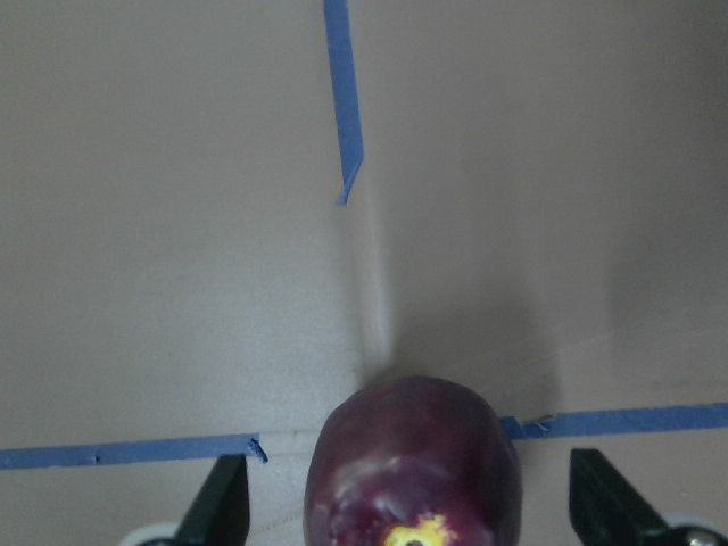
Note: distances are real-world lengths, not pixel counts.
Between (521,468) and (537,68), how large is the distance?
16.1 centimetres

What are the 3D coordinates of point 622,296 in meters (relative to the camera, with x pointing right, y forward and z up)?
(0.100, 0.207, -0.009)

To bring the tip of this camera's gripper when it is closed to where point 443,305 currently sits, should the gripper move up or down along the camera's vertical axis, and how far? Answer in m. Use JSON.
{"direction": "up", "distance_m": 0.044}

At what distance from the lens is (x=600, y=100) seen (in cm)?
20.4

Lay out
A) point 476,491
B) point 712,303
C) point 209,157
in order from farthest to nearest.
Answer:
point 209,157
point 712,303
point 476,491

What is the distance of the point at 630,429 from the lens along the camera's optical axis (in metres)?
0.21

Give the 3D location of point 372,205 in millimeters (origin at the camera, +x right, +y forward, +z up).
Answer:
(3, 221, 28)

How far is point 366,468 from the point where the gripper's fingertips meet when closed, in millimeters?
14

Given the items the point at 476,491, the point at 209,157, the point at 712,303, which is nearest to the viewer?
the point at 476,491

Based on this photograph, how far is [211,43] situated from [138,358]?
144 mm

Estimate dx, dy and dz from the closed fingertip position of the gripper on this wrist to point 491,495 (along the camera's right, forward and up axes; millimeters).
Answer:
(28, 6, -12)

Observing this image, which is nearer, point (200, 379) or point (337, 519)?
point (337, 519)

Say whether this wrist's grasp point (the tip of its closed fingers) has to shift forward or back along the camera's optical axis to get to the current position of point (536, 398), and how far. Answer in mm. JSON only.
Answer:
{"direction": "forward", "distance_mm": 55}

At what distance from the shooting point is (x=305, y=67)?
0.725 ft

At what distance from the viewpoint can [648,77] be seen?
20.1 centimetres

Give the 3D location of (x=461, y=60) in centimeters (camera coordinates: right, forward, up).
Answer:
(3.8, 21.1, 8.5)

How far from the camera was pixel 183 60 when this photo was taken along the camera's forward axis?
0.23 meters

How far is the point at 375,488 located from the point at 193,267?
127 millimetres

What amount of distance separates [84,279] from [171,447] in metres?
0.09

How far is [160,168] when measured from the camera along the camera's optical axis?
234 millimetres

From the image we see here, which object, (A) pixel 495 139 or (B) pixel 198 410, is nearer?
(A) pixel 495 139

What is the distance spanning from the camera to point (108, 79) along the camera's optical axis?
0.23m

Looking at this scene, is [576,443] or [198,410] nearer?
[576,443]

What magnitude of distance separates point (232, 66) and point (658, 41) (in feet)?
0.56

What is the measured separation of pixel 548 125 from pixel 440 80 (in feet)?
0.15

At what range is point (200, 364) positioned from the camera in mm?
238

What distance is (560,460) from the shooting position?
21.5cm
